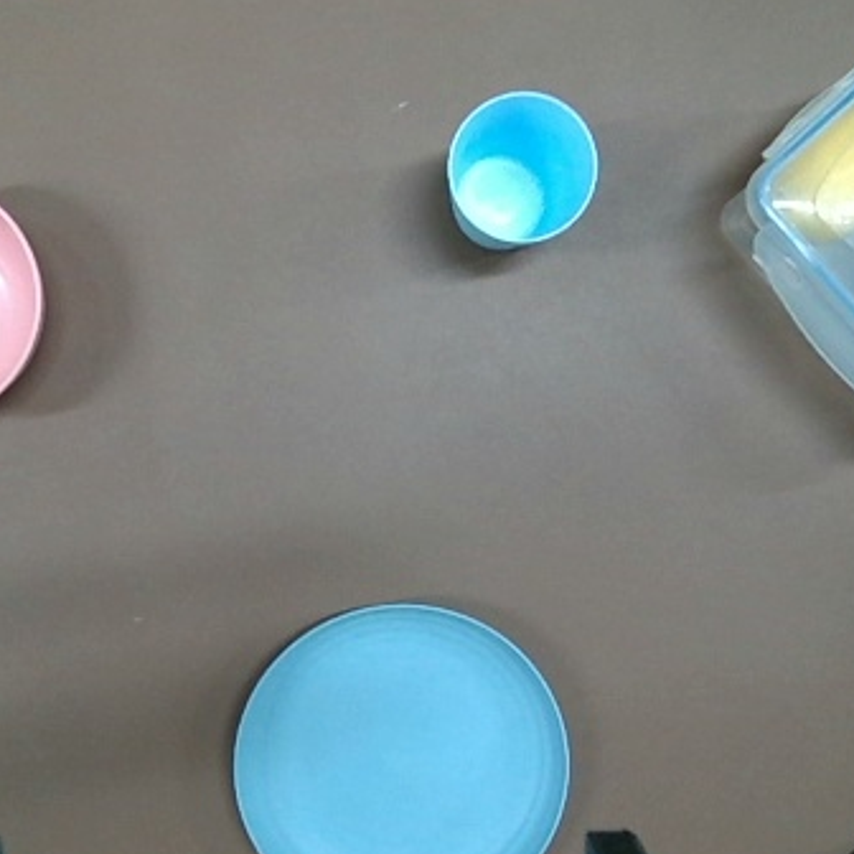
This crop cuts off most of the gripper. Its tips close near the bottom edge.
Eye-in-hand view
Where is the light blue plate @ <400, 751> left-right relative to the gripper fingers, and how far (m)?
The left-right offset of the light blue plate @ <400, 751> with respect to the end effector is 0.036 m right.
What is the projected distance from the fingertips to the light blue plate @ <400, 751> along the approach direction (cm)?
Only counting the approach direction, the light blue plate @ <400, 751> is forward of the fingertip plane by 42.2 cm.
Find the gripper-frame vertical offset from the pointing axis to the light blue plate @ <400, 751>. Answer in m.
For the arm to point straight at the light blue plate @ <400, 751>, its up/down shift in the gripper frame is 0.150 m down.
